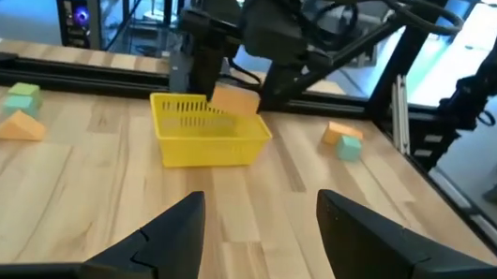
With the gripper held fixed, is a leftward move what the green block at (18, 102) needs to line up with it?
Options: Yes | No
No
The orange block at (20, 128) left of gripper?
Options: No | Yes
Yes
